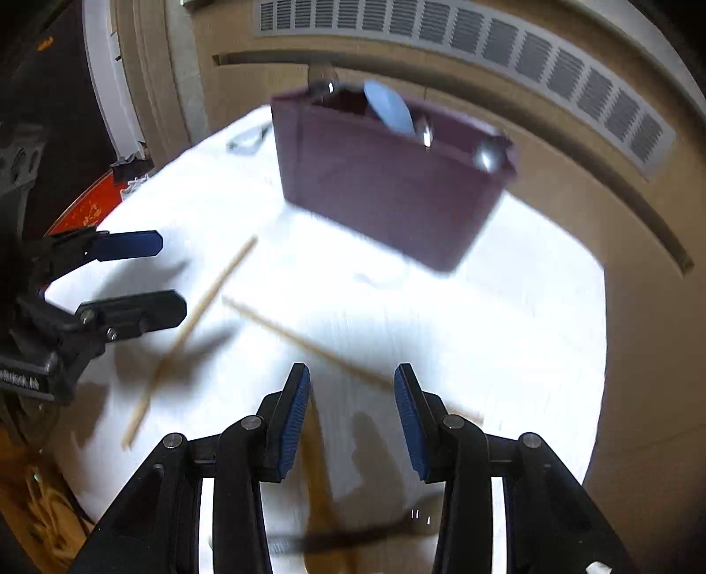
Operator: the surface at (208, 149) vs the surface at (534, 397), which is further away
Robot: the surface at (208, 149)
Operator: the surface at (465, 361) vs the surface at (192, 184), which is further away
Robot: the surface at (192, 184)
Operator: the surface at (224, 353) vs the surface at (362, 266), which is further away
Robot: the surface at (362, 266)
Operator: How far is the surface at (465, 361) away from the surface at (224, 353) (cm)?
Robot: 17.1 centimetres
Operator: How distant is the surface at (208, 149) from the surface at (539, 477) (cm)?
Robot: 44.3 centimetres
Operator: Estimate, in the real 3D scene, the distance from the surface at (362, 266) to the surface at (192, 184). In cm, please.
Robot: 23.1 centimetres
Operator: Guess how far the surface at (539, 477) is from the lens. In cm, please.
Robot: 4.8 centimetres
